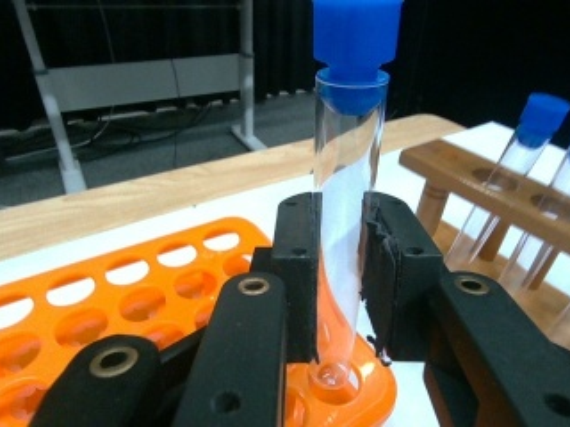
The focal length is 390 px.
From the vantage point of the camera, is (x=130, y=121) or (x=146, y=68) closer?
(x=146, y=68)

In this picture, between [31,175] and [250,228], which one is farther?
[31,175]

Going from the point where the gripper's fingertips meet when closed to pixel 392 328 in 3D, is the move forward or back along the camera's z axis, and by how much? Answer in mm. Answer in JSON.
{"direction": "back", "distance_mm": 33}

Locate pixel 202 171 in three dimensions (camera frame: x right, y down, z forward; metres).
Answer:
(-0.081, -0.041, 0.387)

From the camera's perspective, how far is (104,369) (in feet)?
0.196

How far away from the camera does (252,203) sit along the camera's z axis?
0.308m

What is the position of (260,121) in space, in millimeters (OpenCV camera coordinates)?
(-125, -487, 2063)

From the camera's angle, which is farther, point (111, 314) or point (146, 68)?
point (146, 68)

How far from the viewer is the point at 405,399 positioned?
7.00 inches

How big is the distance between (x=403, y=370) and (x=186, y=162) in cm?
158.2

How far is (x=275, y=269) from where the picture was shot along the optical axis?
7.8 cm

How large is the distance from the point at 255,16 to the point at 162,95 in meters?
0.813

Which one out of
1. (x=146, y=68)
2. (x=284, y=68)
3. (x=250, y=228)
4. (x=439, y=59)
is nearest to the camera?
(x=250, y=228)

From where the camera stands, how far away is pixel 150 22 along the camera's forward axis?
68.42 inches

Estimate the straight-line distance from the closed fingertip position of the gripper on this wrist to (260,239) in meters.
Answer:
0.085

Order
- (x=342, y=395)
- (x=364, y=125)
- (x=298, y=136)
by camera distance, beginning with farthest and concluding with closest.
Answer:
(x=298, y=136) > (x=342, y=395) > (x=364, y=125)

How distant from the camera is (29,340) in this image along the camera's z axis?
14.5 centimetres

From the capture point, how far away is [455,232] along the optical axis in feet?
0.858

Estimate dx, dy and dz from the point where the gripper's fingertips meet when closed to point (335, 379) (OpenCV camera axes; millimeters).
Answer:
(-2, 36, -13)

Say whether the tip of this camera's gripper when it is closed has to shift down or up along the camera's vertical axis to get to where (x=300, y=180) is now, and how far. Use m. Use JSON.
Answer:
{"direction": "up", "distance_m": 0.037}

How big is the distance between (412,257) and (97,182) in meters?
1.613

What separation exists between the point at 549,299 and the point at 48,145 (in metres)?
1.966

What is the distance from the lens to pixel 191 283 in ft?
0.569

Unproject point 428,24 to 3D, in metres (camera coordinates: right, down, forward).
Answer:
(0.451, -0.597, 1.190)

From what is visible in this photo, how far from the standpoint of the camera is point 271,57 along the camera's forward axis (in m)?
2.219

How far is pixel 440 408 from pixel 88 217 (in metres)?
0.311

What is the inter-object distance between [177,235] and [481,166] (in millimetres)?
157
